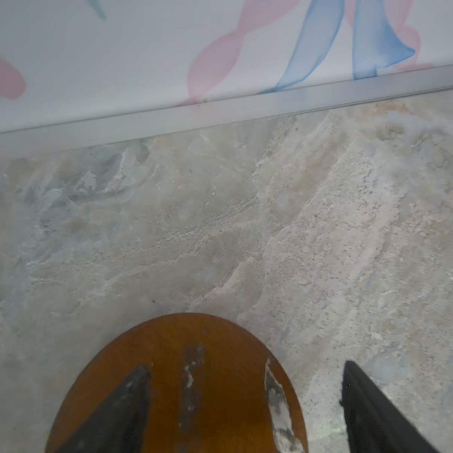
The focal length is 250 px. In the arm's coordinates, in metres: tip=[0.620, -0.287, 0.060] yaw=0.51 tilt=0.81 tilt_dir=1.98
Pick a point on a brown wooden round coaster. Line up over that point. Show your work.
Brown wooden round coaster: pixel (190, 392)
Where the gripper would land: (235, 362)
Error right in the image ≈ -0.021 m
Error up in the image ≈ -0.009 m
Image right, in the arm's axes = (cos(yaw), sin(yaw)) = (cos(0.51), sin(0.51)) = (0.873, 0.488)
Image up, in the arm's axes = (-sin(yaw), cos(yaw)) = (-0.488, 0.873)
Move = error right × image right + error up × image up = -0.021 × (0.873, 0.488) + (-0.009) × (-0.488, 0.873) = (-0.014, -0.018) m
New position = tip + move = (0.620, -0.287) + (-0.014, -0.018) = (0.606, -0.305) m
Length of the move = √((-0.014)² + (-0.018)²) = 0.023 m
Lined up before the move (within 0.02 m)? 0.023 ≥ 0.02, so no
